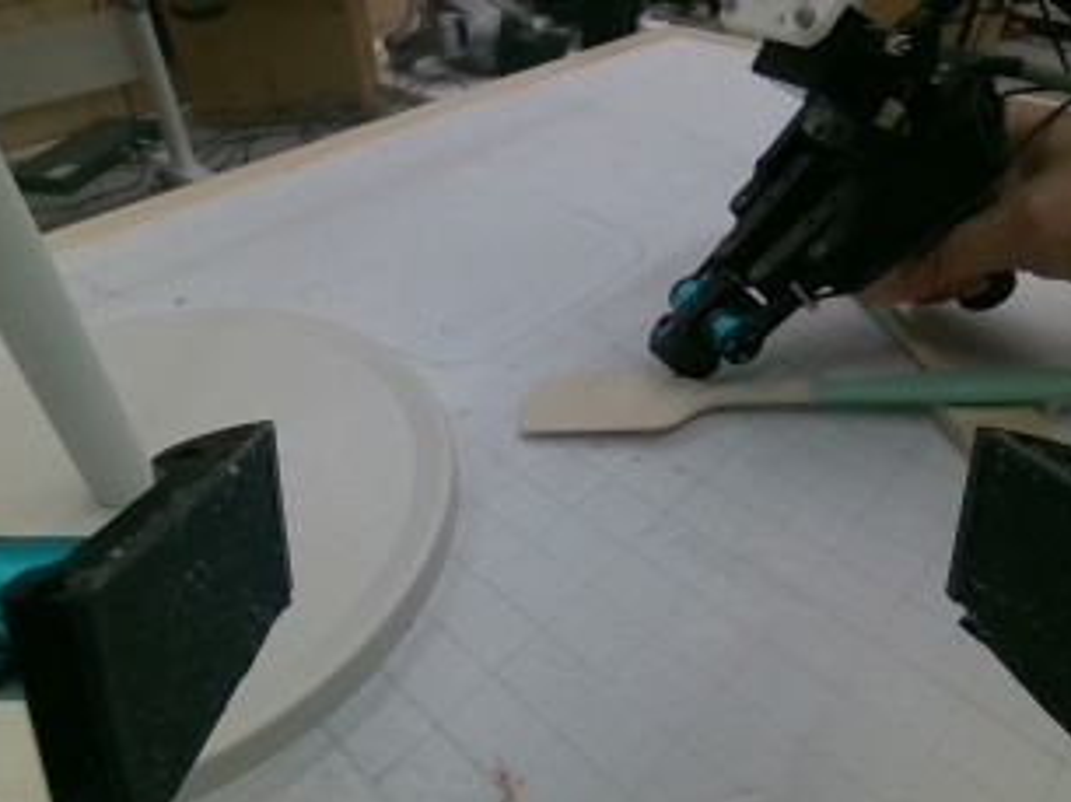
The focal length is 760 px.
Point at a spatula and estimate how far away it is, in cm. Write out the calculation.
Pixel: (628, 397)
Edge pixels: (523, 399), (1037, 399)
Apparent size = 1037 - 523 = 514 px
True size ≈ 18.7 cm
Depth = focal length · true size / apparent size = 760 · 18.7 / 514 = 27.6 cm
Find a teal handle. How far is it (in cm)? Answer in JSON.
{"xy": [967, 386], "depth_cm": 26.9}
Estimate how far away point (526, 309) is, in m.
0.336
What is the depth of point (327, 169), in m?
0.455
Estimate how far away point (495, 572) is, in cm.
22.8
